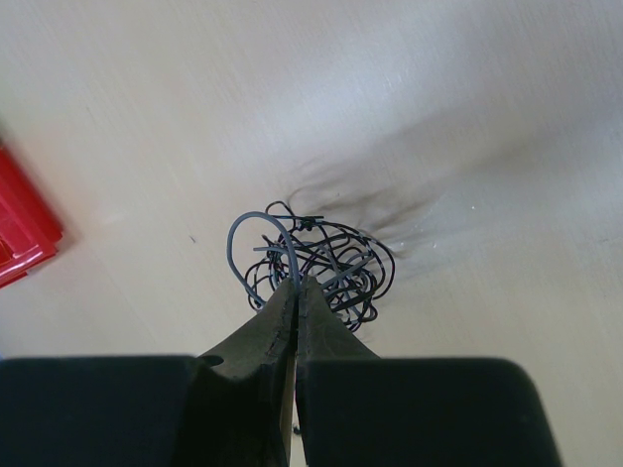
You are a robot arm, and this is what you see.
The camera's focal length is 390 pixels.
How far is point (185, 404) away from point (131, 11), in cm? 24.9
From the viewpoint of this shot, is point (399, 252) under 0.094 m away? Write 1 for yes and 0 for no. 0
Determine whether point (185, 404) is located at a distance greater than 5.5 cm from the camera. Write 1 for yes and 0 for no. 0
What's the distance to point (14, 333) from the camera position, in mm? 587
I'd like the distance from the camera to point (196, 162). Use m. 0.248
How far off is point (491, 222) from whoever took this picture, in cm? 17.9
